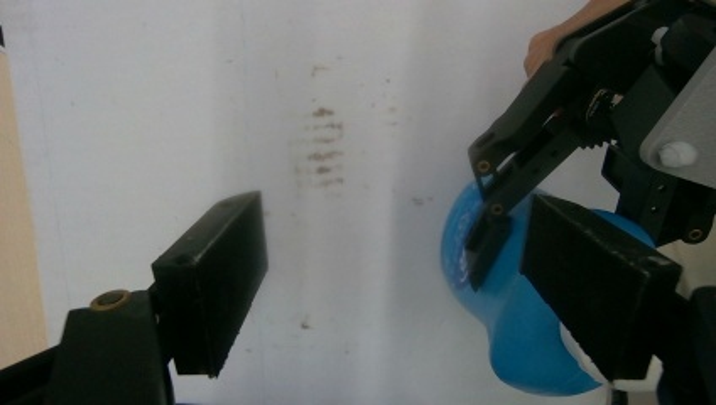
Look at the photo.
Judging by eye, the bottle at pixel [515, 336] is fourteen centimetres from the camera.
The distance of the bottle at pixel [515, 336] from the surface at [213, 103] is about twenty-seven centimetres.
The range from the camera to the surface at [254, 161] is thirty centimetres.
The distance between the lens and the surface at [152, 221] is thirty-one centimetres.
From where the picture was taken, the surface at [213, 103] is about twenty-nine centimetres away.
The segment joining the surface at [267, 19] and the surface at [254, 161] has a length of eleven centimetres.
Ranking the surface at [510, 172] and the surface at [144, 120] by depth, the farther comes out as the surface at [144, 120].
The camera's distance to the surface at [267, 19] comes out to twenty-eight centimetres.
